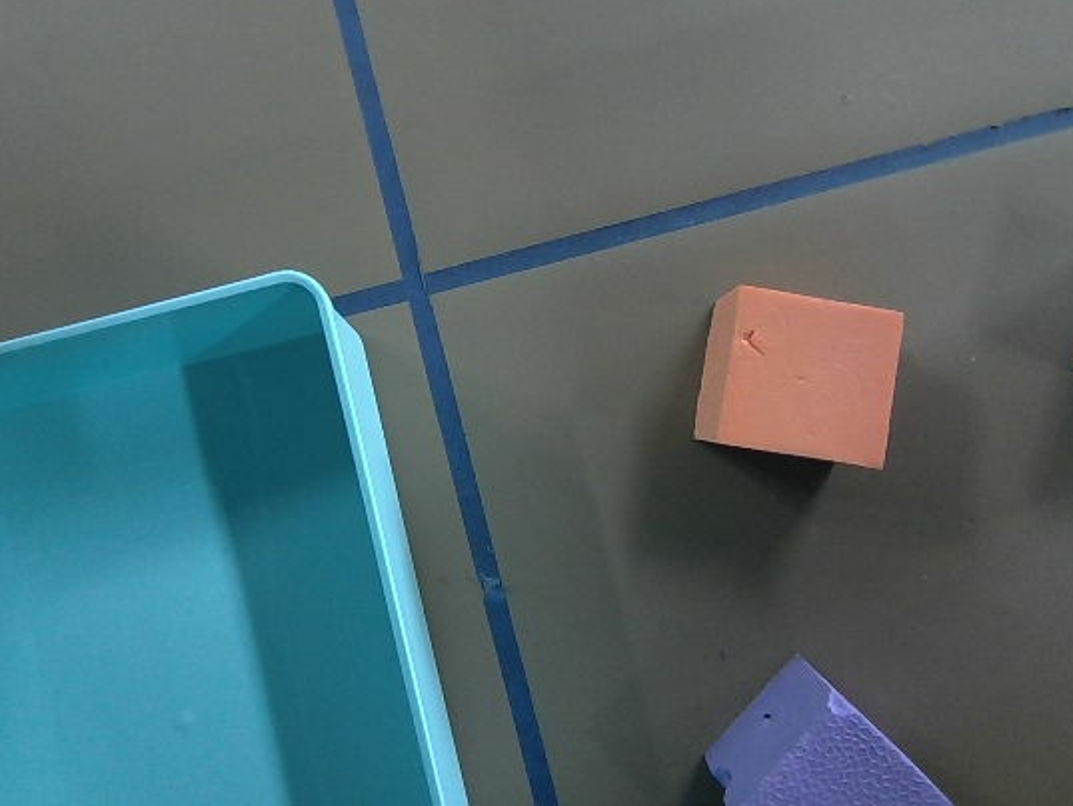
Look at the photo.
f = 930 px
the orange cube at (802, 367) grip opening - 7 centimeters.
